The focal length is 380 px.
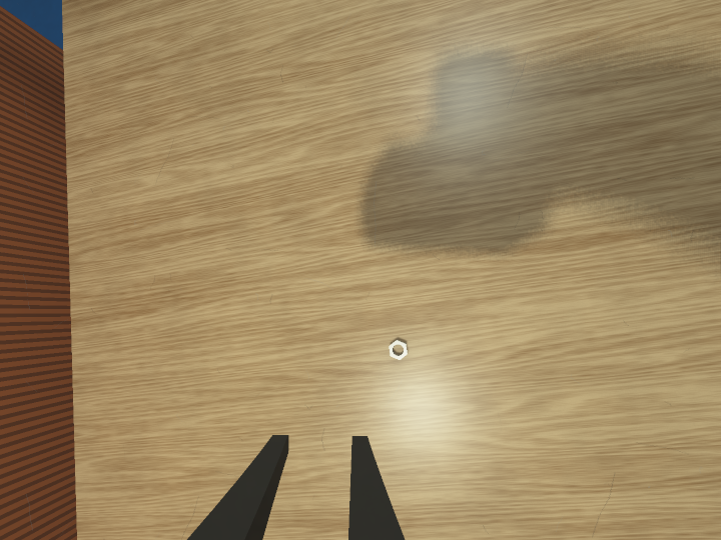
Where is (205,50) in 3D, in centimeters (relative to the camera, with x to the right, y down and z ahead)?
(-17.9, -25.5, 44.2)

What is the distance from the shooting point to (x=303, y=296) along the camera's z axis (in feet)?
1.269

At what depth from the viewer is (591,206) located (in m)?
0.344

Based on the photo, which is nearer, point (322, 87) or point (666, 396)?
point (666, 396)

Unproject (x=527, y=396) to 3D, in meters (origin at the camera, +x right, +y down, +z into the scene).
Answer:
(0.147, 0.112, 0.337)

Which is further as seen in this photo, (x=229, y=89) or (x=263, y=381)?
(x=229, y=89)

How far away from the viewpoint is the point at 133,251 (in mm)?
431

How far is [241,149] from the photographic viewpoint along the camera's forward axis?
1.374 feet

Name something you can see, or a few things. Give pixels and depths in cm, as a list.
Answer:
- nut (394, 354): 35.5 cm

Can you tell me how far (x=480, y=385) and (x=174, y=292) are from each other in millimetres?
328

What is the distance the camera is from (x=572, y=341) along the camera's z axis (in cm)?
33.5

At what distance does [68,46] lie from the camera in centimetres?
48.2

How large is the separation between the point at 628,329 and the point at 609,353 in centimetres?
2.6

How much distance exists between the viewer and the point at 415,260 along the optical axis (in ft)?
1.211

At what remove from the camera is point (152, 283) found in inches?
16.61

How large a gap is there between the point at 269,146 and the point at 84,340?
30.2cm

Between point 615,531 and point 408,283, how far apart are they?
0.266 m

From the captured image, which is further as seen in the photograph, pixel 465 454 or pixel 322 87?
pixel 322 87
